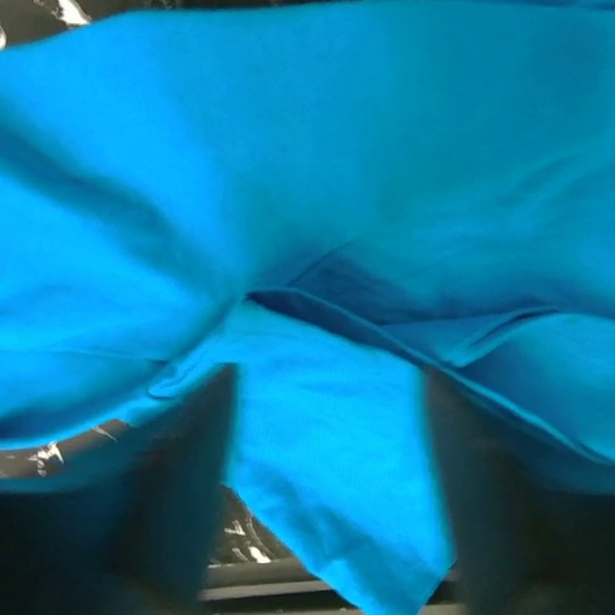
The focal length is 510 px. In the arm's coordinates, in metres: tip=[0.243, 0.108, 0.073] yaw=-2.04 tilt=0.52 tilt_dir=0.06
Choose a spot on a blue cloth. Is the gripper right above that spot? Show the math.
Blue cloth: pixel (337, 196)
Spot straight below the gripper: (369, 298)
Gap right in the image ≈ -0.012 m
Gap up in the image ≈ 0.041 m
Image right, in the arm's axes = (cos(yaw), sin(yaw)) = (cos(-2.04), sin(-2.04)) = (-0.452, -0.892)
Image up, in the arm's axes = (-sin(yaw), cos(yaw)) = (0.892, -0.452)
Move = gap right × image right + gap up × image up = -0.012 × (-0.452, -0.892) + 0.041 × (0.892, -0.452) = (0.042, -0.008) m
New position = tip + move = (0.243, 0.108) + (0.042, -0.008) = (0.285, 0.100) m
Length of the move = √(0.042² + (-0.008)²) = 0.043 m
Lined up (within 0.02 m)? 0.043 ≥ 0.02, so no
